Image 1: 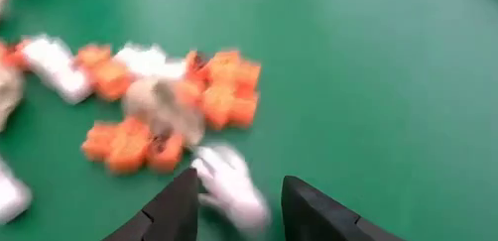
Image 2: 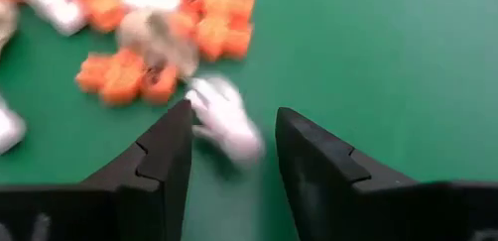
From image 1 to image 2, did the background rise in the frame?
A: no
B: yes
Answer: B
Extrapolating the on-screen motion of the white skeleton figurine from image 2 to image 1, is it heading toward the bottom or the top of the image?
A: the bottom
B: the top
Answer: A
